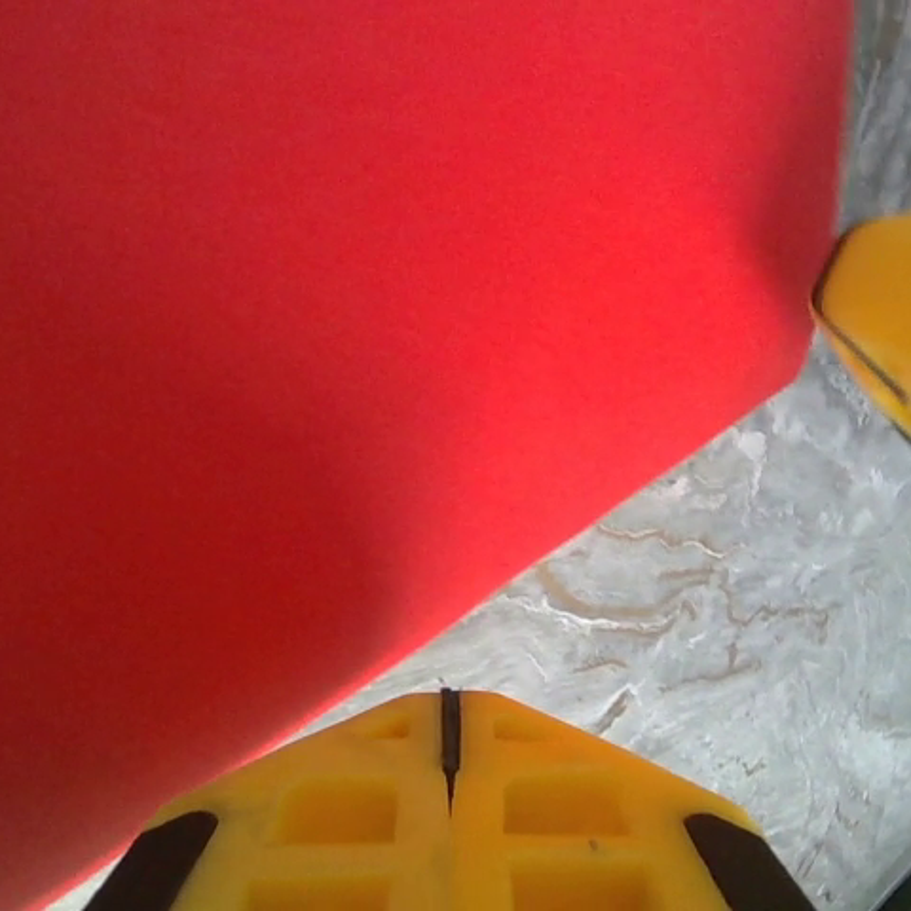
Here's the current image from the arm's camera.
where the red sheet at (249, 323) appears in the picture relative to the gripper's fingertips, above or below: above
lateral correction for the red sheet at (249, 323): left
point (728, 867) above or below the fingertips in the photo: below
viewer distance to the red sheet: 75 mm
